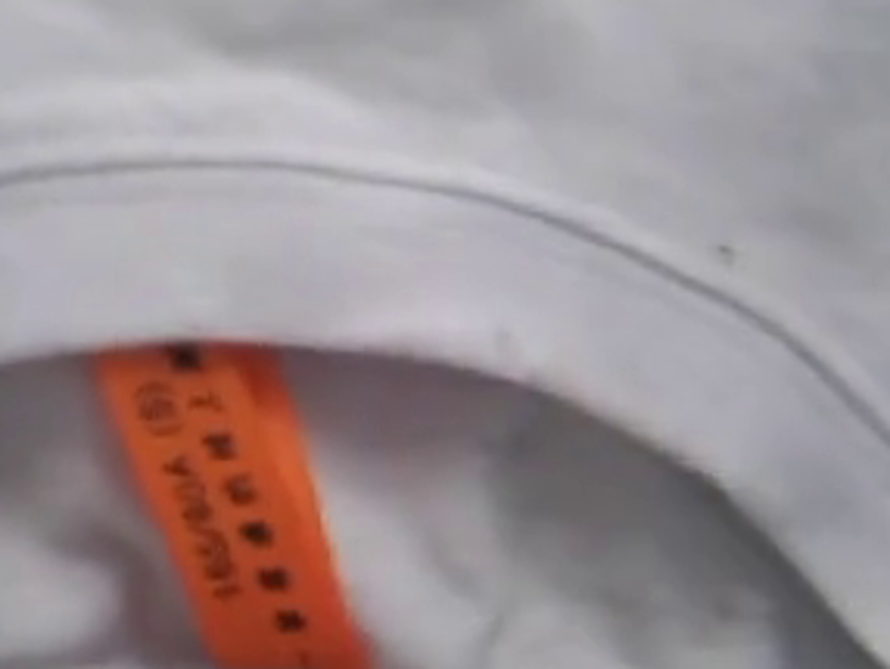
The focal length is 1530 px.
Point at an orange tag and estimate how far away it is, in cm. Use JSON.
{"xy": [206, 421], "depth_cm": 15.1}
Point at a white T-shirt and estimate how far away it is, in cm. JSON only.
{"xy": [711, 57], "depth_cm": 16.1}
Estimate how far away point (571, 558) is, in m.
0.16
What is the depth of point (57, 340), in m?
0.15
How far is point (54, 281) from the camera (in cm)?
14.8
